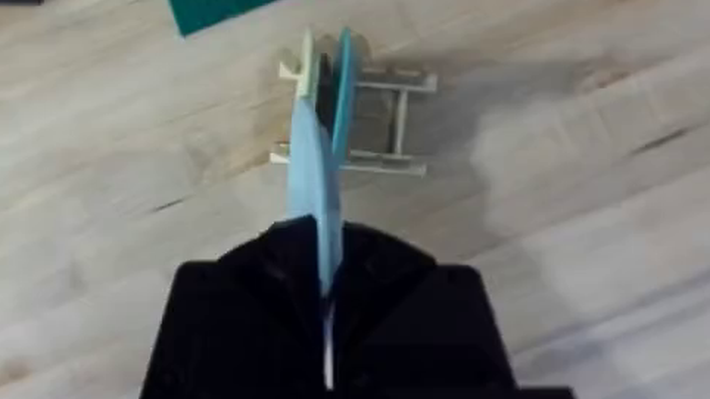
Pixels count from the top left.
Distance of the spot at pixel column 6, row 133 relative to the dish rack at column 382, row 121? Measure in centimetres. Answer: 32.5 centimetres
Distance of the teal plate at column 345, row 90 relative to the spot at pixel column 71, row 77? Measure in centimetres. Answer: 26.9 centimetres
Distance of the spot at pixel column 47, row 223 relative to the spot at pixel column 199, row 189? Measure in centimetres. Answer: 13.9 centimetres
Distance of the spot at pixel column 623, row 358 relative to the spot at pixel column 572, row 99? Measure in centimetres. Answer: 21.3 centimetres
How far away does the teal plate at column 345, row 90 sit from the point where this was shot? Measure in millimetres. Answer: 327 millimetres
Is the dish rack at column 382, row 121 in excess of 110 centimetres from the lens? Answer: No
